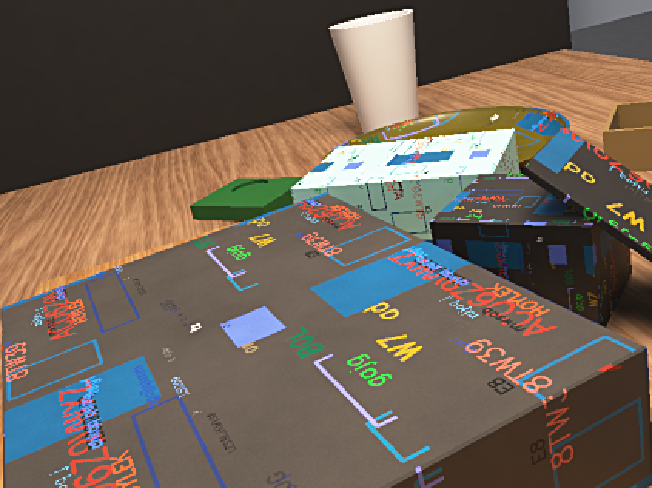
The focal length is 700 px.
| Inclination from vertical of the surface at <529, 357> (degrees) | 90 |
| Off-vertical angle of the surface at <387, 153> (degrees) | 90 |
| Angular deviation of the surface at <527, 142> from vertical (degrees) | 90 |
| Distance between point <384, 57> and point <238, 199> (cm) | 22.4 |
